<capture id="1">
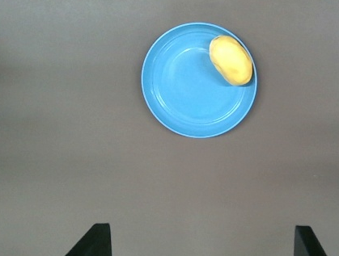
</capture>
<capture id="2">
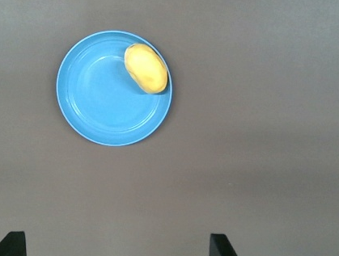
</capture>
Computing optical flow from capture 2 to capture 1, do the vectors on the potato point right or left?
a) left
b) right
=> b) right
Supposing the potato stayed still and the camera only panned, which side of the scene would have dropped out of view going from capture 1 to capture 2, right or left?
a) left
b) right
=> a) left
